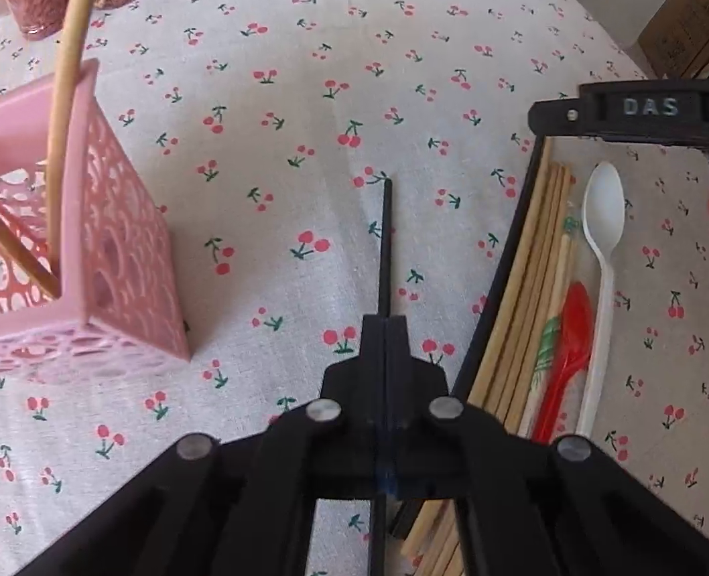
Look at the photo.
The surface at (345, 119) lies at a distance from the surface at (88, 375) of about 170 millimeters.
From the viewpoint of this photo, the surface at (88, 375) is 133 millimeters away.
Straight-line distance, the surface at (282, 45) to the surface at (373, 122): 79 millimeters.
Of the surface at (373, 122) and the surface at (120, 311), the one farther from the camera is the surface at (373, 122).
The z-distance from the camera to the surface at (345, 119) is 200 millimeters.
